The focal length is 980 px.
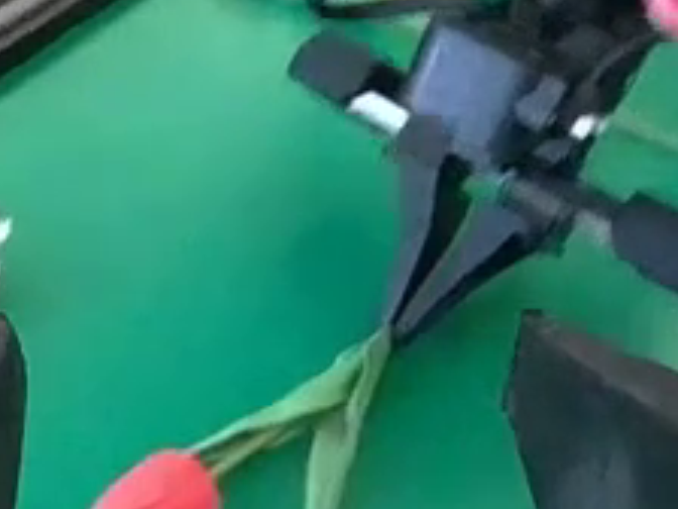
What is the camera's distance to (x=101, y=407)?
1.266 feet

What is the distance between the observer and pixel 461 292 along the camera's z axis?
0.41 m

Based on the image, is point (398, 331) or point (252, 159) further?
point (252, 159)

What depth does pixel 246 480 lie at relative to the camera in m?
0.37

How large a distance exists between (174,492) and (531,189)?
0.556 ft

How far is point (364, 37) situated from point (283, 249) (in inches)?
7.46

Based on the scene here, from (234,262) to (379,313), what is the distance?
0.228 ft

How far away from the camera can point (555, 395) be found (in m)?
0.10

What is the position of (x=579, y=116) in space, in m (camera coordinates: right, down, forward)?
(0.086, -0.051, 0.371)

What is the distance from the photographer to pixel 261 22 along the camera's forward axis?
586mm

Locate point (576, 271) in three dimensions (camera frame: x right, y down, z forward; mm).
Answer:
(106, 7, 472)

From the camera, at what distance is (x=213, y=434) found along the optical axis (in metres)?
0.39

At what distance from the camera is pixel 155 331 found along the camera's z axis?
41.6cm

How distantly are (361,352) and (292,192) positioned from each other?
0.367 ft

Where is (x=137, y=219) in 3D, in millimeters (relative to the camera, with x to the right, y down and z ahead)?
(-97, -17, 461)

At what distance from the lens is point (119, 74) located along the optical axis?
1.764ft

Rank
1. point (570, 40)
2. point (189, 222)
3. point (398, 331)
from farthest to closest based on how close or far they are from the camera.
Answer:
point (189, 222) → point (398, 331) → point (570, 40)

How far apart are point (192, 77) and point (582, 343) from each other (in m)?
0.47

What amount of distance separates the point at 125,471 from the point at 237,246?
0.416 feet

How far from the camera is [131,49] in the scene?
0.56 m

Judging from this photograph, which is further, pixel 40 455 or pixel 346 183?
pixel 346 183

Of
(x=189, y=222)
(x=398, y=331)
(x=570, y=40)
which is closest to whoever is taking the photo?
(x=570, y=40)
